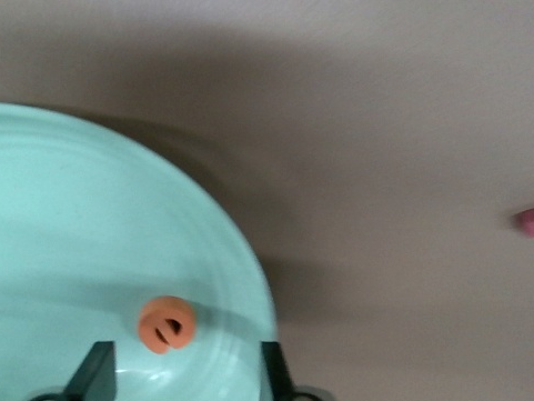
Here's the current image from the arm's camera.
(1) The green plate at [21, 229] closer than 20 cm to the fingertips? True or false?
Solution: true
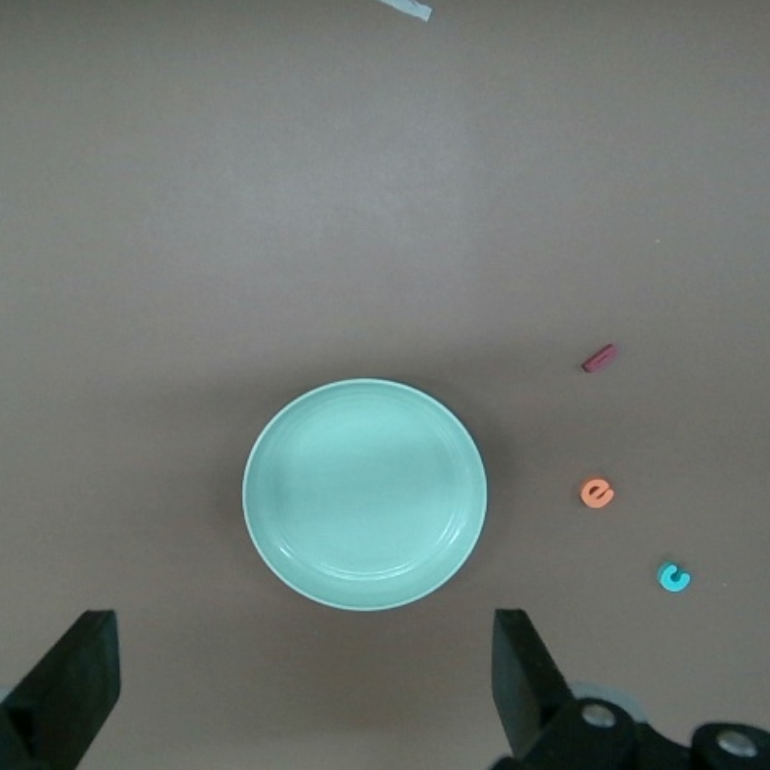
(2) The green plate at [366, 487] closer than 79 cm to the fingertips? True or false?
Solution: true
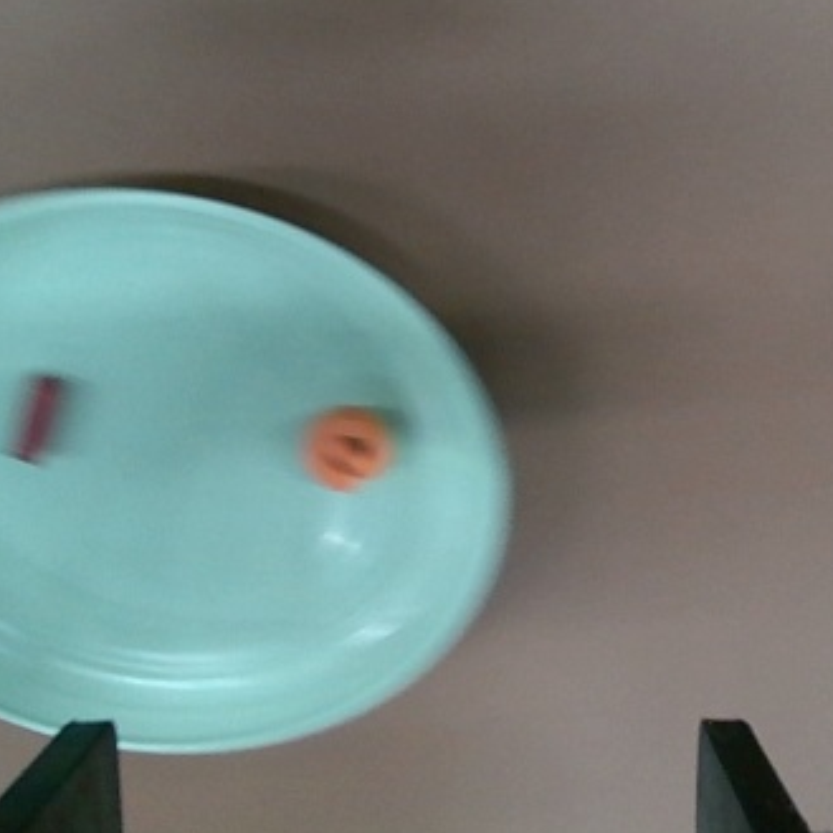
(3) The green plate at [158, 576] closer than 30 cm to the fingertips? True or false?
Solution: true
